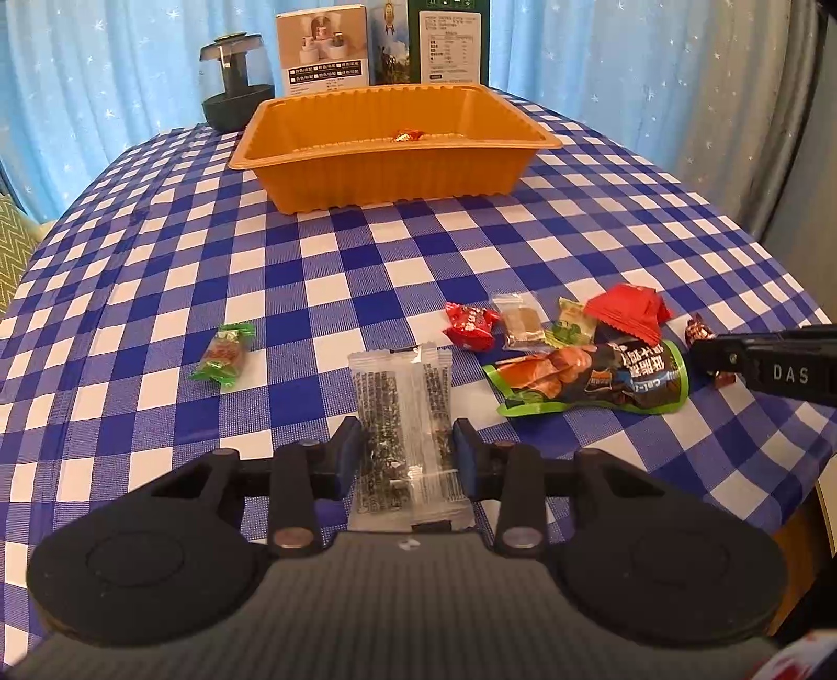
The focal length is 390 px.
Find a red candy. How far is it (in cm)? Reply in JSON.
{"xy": [469, 331], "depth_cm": 20.2}
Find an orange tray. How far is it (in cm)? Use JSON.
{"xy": [484, 131], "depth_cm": 40.3}
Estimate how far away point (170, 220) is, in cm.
33.4
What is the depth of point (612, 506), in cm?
6.4
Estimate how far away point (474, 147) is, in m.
0.276
